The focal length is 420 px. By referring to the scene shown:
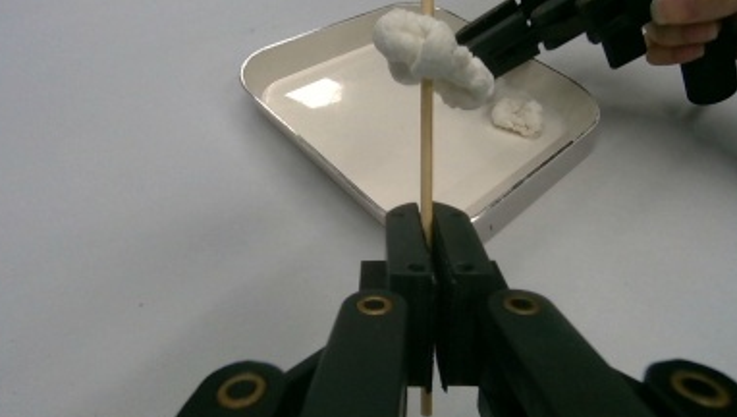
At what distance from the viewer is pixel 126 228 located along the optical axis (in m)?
0.17

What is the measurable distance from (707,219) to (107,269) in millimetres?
266

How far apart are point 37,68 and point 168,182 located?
12.2 cm

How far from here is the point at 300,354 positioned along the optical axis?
14.3 centimetres

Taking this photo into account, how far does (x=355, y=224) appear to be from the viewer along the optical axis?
0.18 meters

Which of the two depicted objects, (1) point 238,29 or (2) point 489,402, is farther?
(1) point 238,29

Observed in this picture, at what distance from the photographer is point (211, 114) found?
0.22 meters

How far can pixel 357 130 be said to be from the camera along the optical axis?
21.7cm

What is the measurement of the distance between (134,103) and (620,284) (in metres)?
0.25

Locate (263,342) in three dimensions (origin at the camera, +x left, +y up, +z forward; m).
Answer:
(0.036, -0.046, 0.145)

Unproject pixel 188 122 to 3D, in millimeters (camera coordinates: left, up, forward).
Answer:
(91, 43, 214)

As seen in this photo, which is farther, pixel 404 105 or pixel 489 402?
pixel 404 105

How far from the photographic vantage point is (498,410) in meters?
0.07

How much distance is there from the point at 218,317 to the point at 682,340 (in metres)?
0.17

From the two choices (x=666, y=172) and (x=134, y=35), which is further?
(x=134, y=35)

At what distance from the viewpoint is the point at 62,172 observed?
7.39 inches

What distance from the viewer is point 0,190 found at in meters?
0.18
